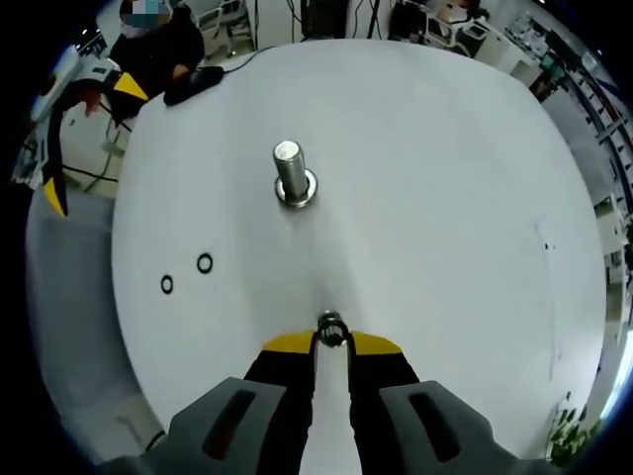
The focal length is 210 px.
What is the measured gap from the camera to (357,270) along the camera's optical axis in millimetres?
167

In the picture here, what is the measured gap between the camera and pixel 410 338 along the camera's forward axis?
154 millimetres

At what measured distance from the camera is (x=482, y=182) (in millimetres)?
192

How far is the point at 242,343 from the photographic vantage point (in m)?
0.152

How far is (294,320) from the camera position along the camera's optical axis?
0.158 meters

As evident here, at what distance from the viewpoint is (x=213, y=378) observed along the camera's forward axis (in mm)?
142

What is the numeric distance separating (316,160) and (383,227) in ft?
0.290

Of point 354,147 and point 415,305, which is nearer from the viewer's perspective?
point 415,305

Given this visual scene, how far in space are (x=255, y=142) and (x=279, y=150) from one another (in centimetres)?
10.4

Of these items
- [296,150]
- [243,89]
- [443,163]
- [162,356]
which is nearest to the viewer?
[296,150]

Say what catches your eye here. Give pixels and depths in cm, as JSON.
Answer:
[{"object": "large bolt", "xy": [294, 174], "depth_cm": 13.2}, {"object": "small bolt", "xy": [330, 327], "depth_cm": 12.3}, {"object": "white table", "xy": [444, 198], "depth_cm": 18.4}]

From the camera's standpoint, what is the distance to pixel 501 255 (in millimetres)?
172

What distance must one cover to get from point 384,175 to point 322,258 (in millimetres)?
98

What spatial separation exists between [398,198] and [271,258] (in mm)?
124

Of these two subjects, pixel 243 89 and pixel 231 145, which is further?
pixel 243 89

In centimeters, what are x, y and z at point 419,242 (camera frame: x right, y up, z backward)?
(8.5, -0.1, -17.3)

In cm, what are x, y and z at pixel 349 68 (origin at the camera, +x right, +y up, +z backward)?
(3.7, 25.7, -23.1)

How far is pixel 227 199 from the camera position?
0.180 metres
